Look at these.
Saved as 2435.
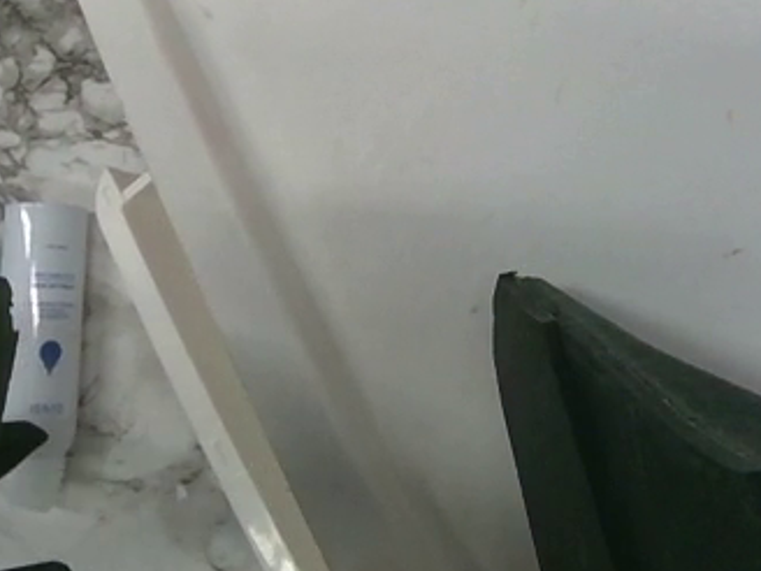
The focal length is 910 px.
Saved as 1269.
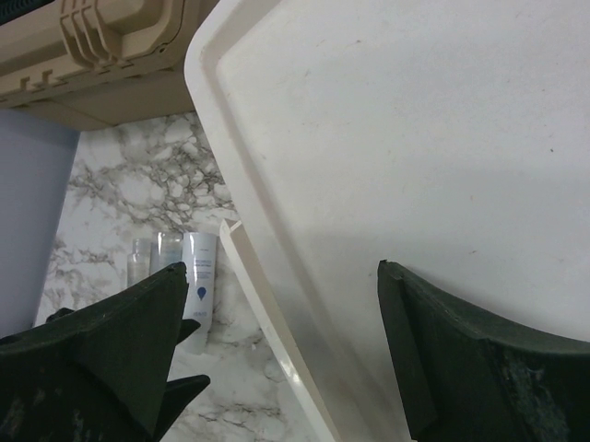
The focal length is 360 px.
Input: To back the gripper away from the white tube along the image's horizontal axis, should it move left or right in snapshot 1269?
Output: Right
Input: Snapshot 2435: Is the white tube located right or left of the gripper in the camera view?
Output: Left
